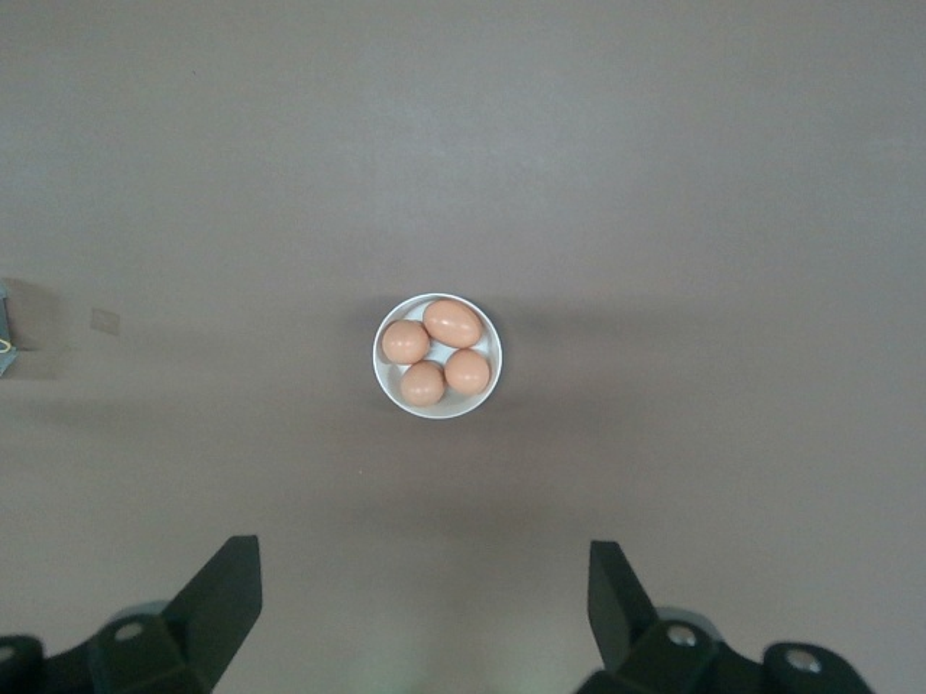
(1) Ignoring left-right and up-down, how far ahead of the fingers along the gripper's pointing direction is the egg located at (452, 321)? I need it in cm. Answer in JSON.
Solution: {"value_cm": 35.4}
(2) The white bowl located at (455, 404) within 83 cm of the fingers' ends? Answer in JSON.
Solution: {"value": true}
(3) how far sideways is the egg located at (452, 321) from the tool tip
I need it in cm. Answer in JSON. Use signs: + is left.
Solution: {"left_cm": -0.1}
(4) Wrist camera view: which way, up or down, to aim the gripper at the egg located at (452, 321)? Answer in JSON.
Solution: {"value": "up"}
